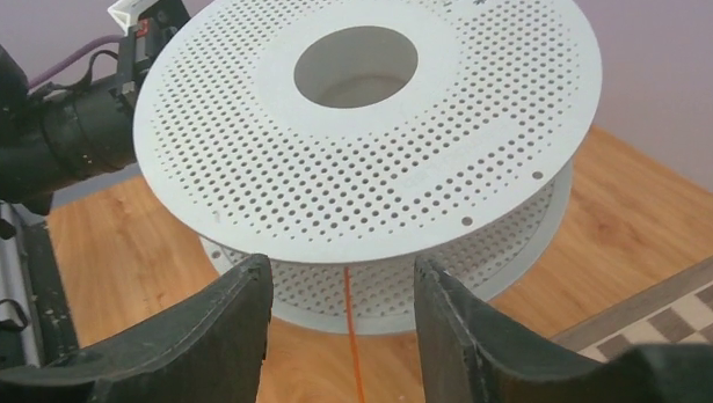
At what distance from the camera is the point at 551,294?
0.511 meters

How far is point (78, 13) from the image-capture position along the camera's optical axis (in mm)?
571

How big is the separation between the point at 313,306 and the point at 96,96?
0.193m

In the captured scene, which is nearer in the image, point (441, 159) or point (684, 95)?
point (441, 159)

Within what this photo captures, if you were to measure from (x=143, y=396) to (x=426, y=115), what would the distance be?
149 millimetres

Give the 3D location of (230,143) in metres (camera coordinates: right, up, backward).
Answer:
(-0.050, 0.023, -0.198)

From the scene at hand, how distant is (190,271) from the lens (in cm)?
55.8

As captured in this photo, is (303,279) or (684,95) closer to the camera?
(303,279)

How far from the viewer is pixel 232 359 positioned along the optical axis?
0.341ft

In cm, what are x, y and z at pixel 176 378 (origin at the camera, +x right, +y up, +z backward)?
(-2.7, -2.7, -7.5)

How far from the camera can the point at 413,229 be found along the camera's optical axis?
160 mm

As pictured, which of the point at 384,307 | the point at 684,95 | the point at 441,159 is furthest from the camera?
the point at 684,95

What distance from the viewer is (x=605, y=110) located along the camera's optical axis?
685 mm

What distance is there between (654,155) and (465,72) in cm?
56.9

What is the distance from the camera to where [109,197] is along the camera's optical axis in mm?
652

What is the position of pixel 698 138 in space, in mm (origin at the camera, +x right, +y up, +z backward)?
(411, 76, -591)

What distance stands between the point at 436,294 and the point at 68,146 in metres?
0.279

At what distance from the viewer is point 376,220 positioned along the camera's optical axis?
0.164m

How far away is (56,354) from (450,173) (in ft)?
1.650

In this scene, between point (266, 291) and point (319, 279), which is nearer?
point (266, 291)

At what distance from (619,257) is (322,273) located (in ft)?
1.427

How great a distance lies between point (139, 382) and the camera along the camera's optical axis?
64 millimetres

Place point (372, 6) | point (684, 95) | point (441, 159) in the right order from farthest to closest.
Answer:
1. point (684, 95)
2. point (372, 6)
3. point (441, 159)
